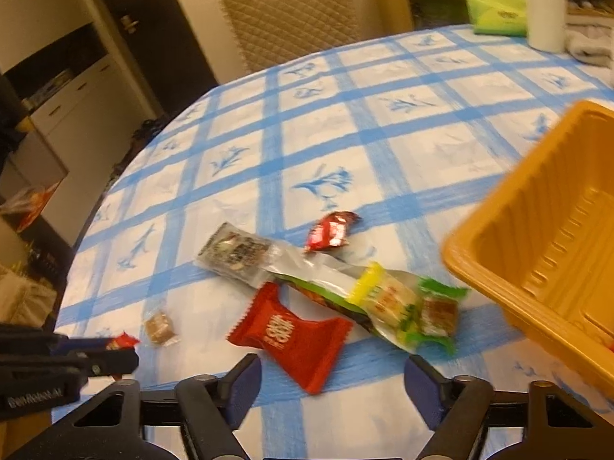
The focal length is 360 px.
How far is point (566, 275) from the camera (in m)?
0.200
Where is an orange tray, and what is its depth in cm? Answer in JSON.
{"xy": [607, 209], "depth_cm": 21.8}
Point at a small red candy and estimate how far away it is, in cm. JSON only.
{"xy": [305, 347], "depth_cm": 20.3}
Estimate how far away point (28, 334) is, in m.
0.176
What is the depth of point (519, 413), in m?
0.077
